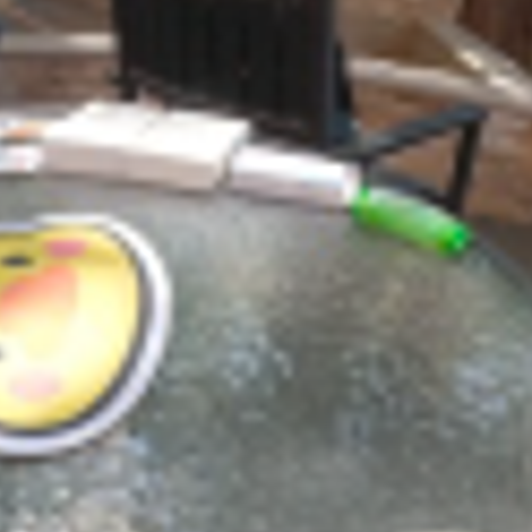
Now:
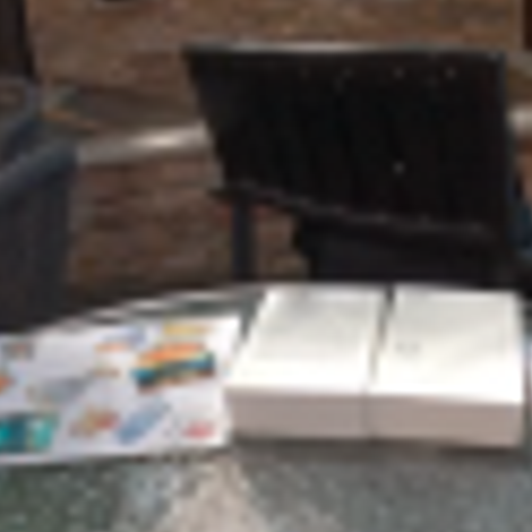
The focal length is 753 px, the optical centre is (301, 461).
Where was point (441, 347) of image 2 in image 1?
[183, 135]
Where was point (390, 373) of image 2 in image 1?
[143, 142]
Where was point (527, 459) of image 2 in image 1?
[211, 198]
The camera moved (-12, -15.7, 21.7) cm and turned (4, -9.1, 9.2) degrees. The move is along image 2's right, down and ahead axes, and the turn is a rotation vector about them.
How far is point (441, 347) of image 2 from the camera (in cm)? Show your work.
Match in image 1: (183, 135)
Lens distortion: too large to triangulate
Depth by eye: about 39.7 cm
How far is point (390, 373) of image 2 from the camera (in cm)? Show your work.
Match in image 1: (143, 142)
Lens distortion: too large to triangulate
Depth by eye: about 37.7 cm
